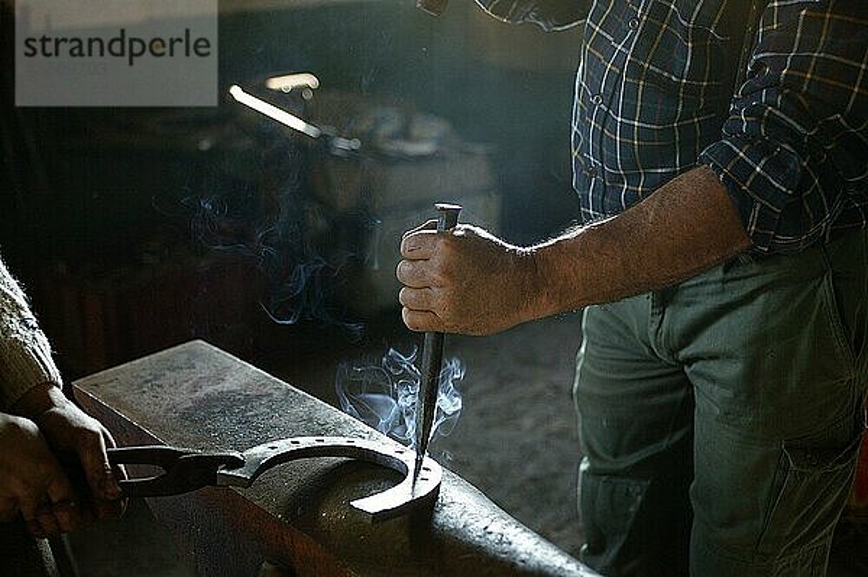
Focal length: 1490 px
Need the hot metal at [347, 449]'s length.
0.6 feet
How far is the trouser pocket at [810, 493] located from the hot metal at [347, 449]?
1.4 feet
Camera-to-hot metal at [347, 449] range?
4.1 feet
